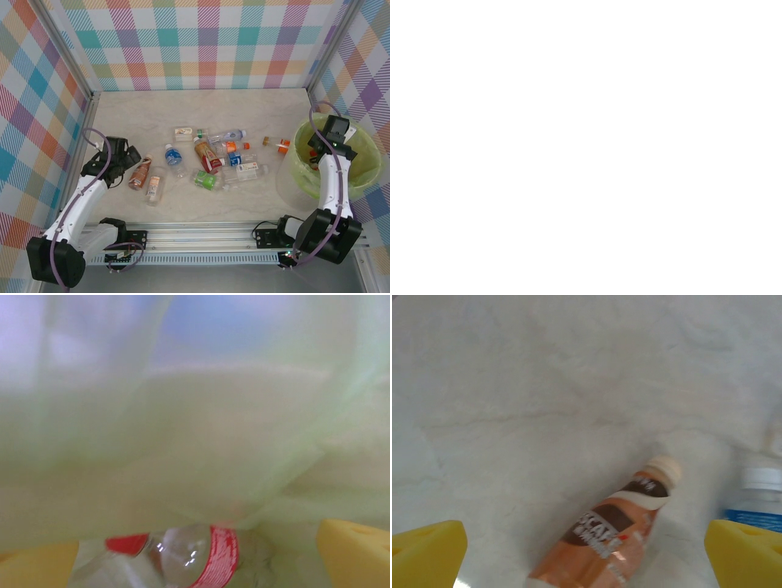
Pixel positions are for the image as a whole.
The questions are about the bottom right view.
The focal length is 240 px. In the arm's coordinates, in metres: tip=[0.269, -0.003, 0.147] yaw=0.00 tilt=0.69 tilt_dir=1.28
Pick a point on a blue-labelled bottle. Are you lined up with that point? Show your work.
Blue-labelled bottle: at (756, 499)
Going straight down, the gripper lands at: (551, 508)
Offset right in the image: about 0.185 m
Offset up in the image: about 0.007 m
Image right, in the arm's axes = (cos(yaw), sin(yaw)) = (cos(0.00), sin(0.00)) = (1.000, 0.000)
Image up, in the arm's axes = (-sin(yaw), cos(yaw)) = (0.000, 1.000)
Move = offset right * image right + offset up * image up = 0.185 * (1.000, 0.000) + 0.007 * (0.000, 1.000) = (0.185, 0.007) m
Target = tip + move = (0.269, -0.003) + (0.185, 0.007) = (0.454, 0.004) m
Length of the move = sqrt(0.185^2 + 0.007^2) = 0.185 m
Lined up (within 0.02 m)? 0.185 >= 0.02, so no
